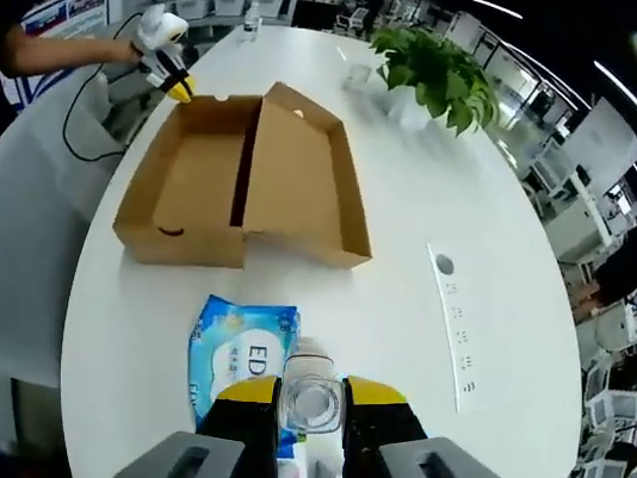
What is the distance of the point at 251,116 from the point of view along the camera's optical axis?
0.418 m

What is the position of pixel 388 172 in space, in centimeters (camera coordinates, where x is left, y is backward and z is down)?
(-14.3, -49.3, -13.9)

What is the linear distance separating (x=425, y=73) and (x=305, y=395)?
2.096 ft

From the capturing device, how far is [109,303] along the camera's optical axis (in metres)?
0.238

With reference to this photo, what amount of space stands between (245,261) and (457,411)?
15.08 inches

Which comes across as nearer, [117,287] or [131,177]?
[117,287]

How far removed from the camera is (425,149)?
1.951 ft

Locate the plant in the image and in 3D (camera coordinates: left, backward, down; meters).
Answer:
(437, 73), at (-0.275, -0.446, -0.392)

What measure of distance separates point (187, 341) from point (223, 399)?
22.1 cm

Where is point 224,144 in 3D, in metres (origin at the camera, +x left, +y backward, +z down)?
(0.172, -0.425, -0.179)

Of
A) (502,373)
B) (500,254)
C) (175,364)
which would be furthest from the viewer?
(500,254)

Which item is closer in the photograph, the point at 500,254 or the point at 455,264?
the point at 455,264

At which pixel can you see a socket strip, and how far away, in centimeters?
[456,323], 34.6 centimeters

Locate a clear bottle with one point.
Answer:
[310, 405]

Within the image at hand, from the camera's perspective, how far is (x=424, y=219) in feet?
1.462

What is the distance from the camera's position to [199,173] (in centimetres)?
37.8

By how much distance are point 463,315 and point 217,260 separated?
38.5 centimetres

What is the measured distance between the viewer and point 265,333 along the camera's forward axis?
0.803ft

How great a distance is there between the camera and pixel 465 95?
43.2 cm

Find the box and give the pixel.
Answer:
(277, 180)

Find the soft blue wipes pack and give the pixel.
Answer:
(237, 365)

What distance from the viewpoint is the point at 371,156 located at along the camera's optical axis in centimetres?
50.7
